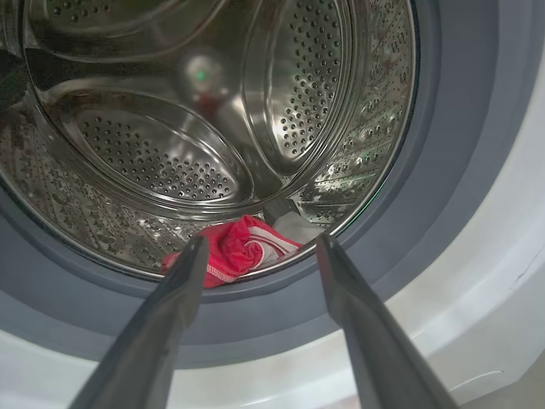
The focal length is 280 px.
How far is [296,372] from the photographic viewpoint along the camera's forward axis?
0.243 meters

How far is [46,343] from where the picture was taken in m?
0.159

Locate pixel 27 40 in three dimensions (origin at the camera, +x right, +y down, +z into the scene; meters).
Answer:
(-0.308, -0.209, 0.333)

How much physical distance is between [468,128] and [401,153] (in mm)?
47

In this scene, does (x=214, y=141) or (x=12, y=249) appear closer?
(x=12, y=249)

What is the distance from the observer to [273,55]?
0.414 meters

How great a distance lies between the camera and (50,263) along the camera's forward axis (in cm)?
19.6

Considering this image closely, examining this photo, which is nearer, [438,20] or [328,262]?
[328,262]

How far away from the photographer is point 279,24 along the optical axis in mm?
388

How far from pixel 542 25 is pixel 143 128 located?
1.508 ft

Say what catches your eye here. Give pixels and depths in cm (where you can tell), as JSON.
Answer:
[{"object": "grey rubber ring", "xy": [457, 142]}, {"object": "steel perforated drum", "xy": [153, 142], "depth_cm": 45.5}]

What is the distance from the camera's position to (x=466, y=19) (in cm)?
12.5

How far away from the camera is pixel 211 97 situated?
445 millimetres

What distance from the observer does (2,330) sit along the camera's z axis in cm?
14.6

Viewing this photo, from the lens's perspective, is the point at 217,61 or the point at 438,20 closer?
the point at 438,20

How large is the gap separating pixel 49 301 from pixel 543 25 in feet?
1.040

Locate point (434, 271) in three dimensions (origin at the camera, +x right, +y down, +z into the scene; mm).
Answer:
(123, 51, 210)

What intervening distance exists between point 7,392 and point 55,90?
374 mm
